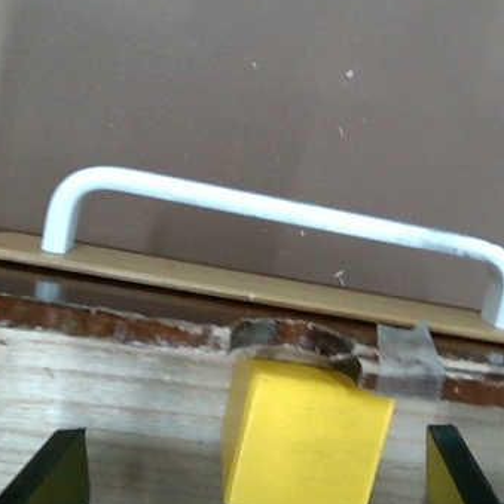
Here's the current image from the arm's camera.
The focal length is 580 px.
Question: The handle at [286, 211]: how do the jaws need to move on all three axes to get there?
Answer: 0.8 cm to the right, then 6.1 cm up, then 3.4 cm forward

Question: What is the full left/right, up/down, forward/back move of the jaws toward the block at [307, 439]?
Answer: 1.5 cm to the right, then 1.2 cm down, then 2.2 cm forward

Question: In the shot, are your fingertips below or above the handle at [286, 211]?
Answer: below

